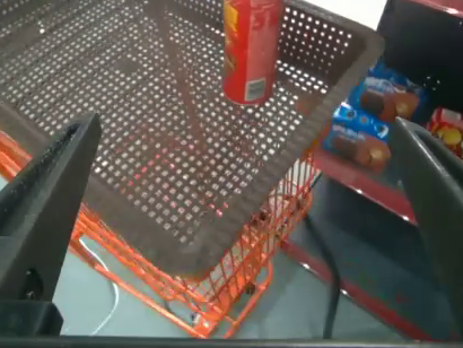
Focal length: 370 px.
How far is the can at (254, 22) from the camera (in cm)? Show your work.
Physical span: about 5.5 cm
Edge pixels: (224, 22), (279, 22)
Apparent span = 279 - 224 = 55 px
Distance = focal length * physical span / apparent span = 370 * 5.5 / 55 = 37.0 cm
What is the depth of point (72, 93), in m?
0.481
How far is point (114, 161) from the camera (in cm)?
42.1
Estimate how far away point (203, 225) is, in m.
0.374
